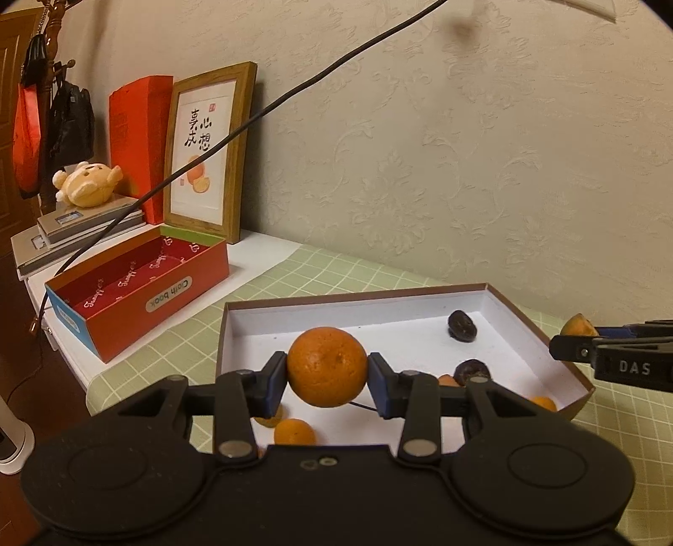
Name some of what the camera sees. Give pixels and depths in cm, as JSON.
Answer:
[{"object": "white box", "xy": [421, 303], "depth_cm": 37.4}, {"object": "round orange", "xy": [327, 366], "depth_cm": 13.7}, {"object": "green counter", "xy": [337, 269], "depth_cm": 49.4}]

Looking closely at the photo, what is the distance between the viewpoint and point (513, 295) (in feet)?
1.46

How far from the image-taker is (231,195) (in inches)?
21.21

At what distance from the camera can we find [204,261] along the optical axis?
40.4 cm

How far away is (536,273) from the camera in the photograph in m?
0.41

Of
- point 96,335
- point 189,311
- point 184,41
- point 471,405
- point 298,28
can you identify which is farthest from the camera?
point 184,41

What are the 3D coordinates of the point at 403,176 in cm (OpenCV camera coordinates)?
(11.4, -17.2, 46.0)

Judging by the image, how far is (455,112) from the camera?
0.38 metres

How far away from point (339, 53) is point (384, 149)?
7.30 inches

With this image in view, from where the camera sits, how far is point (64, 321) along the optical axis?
0.31 m

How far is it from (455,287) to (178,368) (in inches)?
13.32

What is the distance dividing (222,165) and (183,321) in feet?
1.06

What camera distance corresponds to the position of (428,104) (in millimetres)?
391

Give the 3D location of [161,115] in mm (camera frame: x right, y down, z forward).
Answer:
(-393, -400, 573)

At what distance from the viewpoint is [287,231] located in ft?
2.01

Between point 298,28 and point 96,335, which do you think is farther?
point 298,28

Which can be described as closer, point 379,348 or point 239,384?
point 239,384

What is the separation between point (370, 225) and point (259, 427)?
14.97 inches
